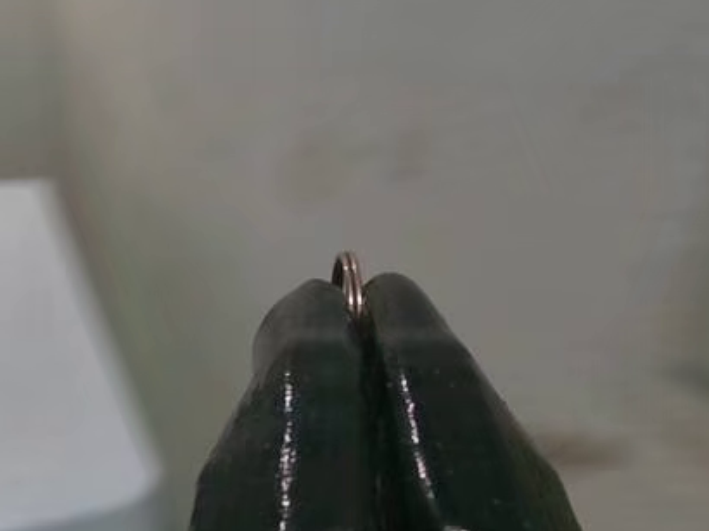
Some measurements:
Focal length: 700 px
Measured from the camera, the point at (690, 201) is 0.23 m away.
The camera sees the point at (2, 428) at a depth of 0.37 m.
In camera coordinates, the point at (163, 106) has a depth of 0.87 m.
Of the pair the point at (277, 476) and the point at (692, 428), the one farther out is the point at (692, 428).
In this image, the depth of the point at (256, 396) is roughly 0.07 m.
